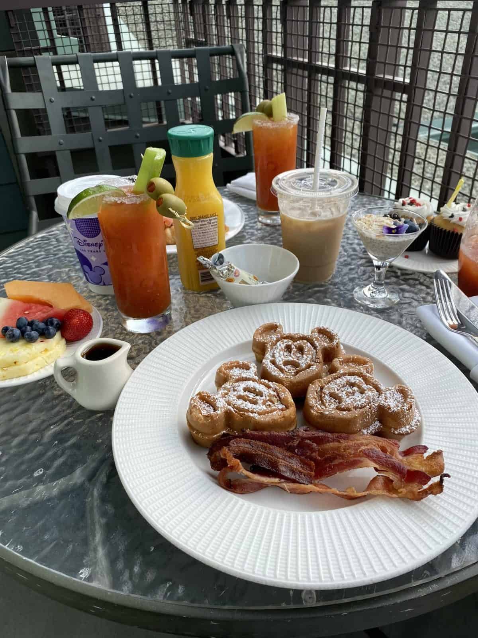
Quick one: the cantaloupe slice near 47,294 nearer the lens than the point at 388,512? Format: JSON Answer: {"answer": false}
The tall cocktail glass near 136,258 is how far from the camera? Report lengths in cm. Format: JSON Answer: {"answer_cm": 60.1}
Which one's nearer, the martini glass near 382,252 or the mickey-shaped waffle near 361,405? Format: JSON Answer: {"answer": "mickey-shaped waffle"}
Distance between the cantaloupe slice near 47,294 and the martini glass near 382,252 please
Report lengths in cm. Format: JSON Answer: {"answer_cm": 34.8}
From this vantage point, how far off is the iced coffee cup? Report lengths in cm. Format: JSON Answer: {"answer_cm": 67.9}
Can you estimate how far the orange juice bottle near 197,204 is from the mickey-shaped waffle near 361,405? Report lengths in cm. Format: JSON Answer: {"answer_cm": 27.9}
